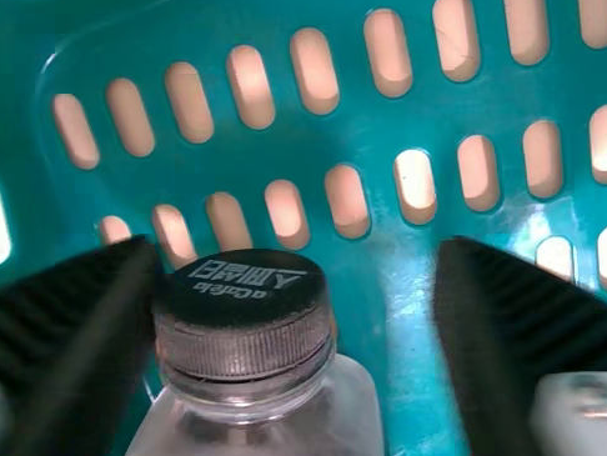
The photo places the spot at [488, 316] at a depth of 89 mm.
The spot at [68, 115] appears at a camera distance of 141 mm.
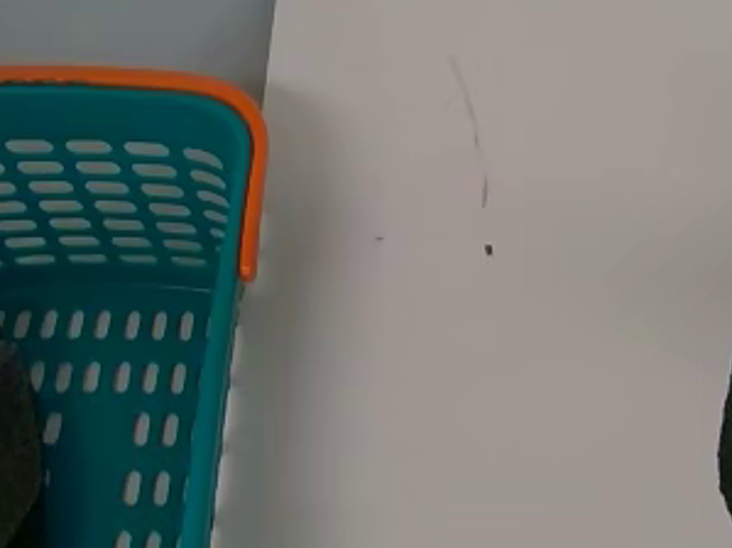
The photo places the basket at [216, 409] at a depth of 407 mm.
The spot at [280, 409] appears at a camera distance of 467 mm.
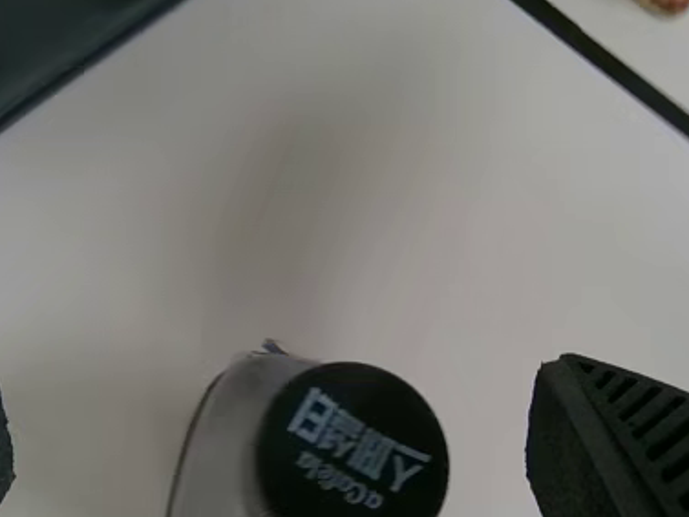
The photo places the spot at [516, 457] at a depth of 309 mm.
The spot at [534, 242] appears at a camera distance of 356 mm.
